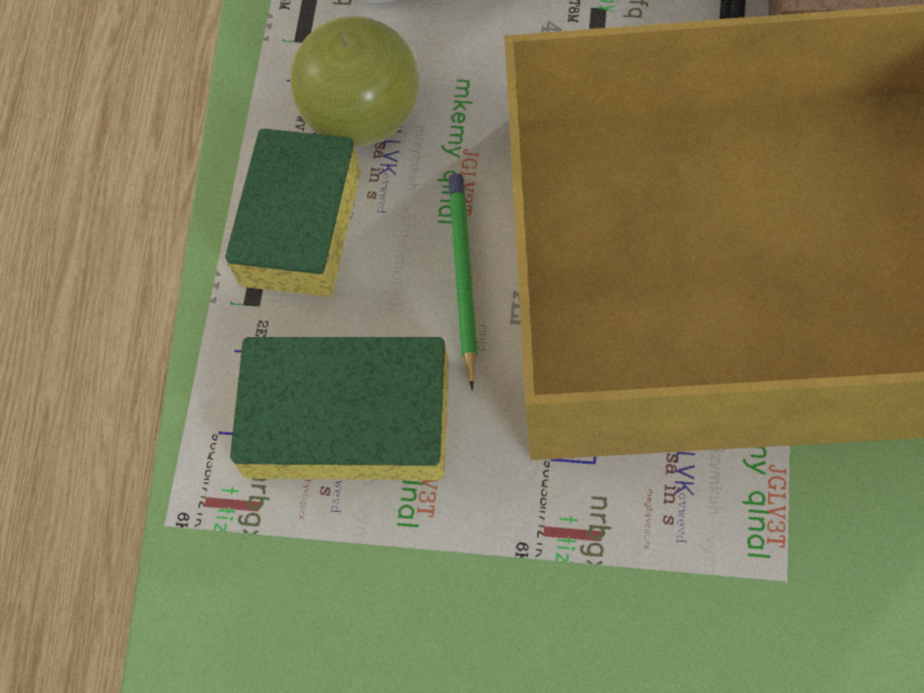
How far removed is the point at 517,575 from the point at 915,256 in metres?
0.297

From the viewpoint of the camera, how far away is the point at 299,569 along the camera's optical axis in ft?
2.464

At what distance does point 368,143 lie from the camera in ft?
2.725

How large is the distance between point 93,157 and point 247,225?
1.051 metres

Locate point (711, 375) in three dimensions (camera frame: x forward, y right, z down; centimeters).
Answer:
(77.5, 14.1, 1.7)

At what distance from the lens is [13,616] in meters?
1.533

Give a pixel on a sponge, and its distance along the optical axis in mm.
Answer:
(294, 212), 799 mm

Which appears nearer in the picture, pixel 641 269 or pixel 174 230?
pixel 641 269

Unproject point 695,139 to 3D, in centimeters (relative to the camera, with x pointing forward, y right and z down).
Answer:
(83.8, 14.3, -12.7)

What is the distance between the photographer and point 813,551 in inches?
28.89

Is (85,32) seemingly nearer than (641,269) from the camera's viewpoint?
No

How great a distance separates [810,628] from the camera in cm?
71.7

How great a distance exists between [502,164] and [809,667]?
0.346 m

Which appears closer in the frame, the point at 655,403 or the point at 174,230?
the point at 655,403

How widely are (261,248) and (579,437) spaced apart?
0.215 meters

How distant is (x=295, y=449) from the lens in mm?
745

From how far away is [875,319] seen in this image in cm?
78.1

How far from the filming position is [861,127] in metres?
0.832
